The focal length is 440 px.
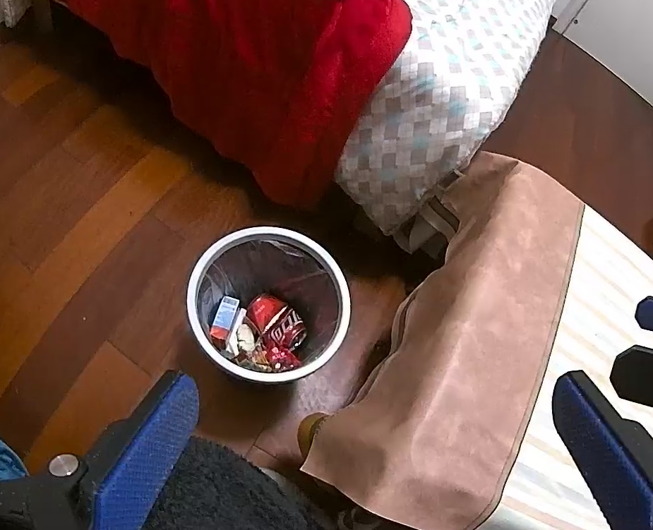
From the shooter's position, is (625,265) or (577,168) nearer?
(625,265)

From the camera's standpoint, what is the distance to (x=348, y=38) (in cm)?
65.1

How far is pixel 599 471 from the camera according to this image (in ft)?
0.232

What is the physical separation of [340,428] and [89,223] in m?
0.737

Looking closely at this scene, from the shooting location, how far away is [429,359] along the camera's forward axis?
49.9cm

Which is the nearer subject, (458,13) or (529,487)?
(529,487)

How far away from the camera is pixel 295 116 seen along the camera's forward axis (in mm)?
768

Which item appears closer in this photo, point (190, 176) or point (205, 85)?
point (205, 85)

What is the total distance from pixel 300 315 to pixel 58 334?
0.515 meters

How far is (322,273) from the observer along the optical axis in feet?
2.296

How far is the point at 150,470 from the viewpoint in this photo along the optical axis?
0.089 m

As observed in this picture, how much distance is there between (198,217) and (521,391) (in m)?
0.777

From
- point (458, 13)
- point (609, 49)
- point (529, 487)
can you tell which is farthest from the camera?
point (609, 49)

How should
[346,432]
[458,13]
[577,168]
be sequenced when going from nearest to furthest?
[346,432]
[458,13]
[577,168]

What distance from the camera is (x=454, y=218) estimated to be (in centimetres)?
82.9

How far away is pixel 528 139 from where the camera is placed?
1.455 m

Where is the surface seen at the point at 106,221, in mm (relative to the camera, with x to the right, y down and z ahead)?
(-511, -96, 909)

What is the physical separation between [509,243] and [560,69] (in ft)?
6.163

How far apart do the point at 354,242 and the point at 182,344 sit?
46.9 cm

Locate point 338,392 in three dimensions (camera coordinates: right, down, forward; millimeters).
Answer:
(22, 263, 872)

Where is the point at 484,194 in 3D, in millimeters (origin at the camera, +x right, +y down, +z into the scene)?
(286, -128, 743)

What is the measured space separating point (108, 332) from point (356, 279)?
1.863 ft

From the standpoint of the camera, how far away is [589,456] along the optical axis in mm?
76
